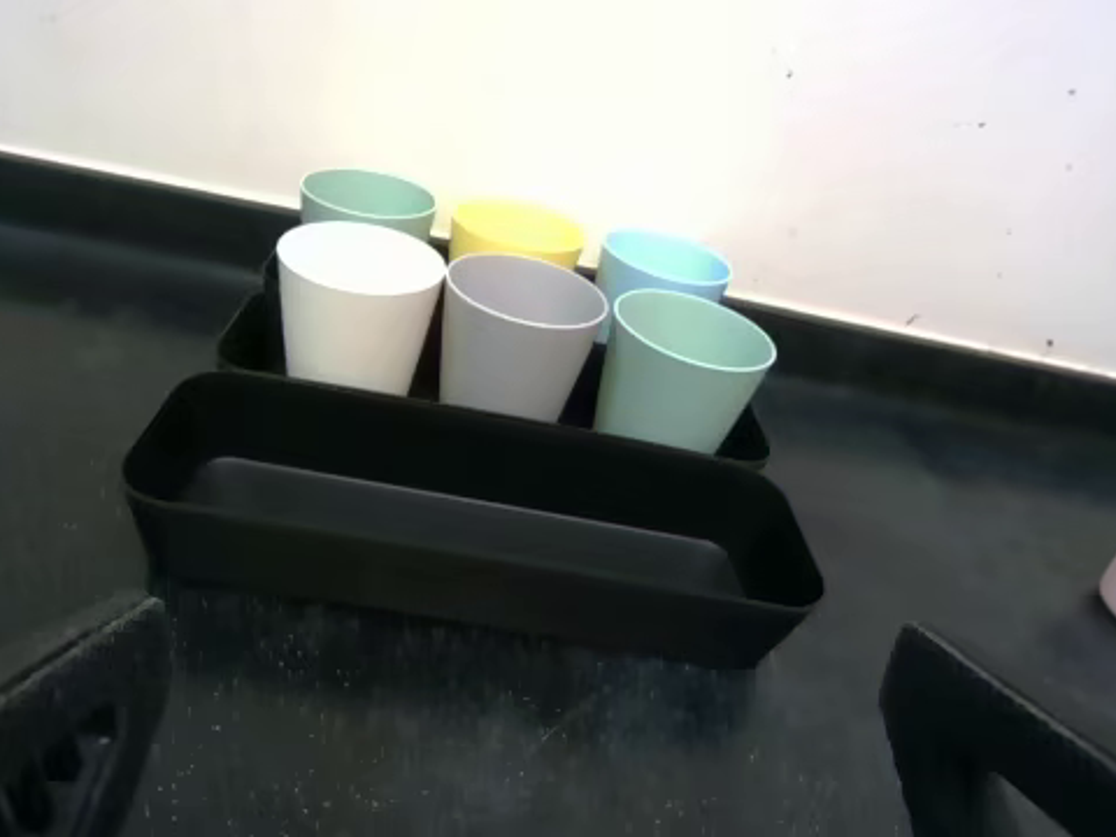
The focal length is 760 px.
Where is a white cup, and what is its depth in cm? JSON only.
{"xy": [377, 266], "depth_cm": 37.0}
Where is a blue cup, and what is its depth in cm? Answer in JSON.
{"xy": [694, 270], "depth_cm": 43.4}
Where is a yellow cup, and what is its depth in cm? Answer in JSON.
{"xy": [487, 219], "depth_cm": 44.5}
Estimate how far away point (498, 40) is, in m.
0.434
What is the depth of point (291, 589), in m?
0.278
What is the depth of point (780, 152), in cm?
44.3
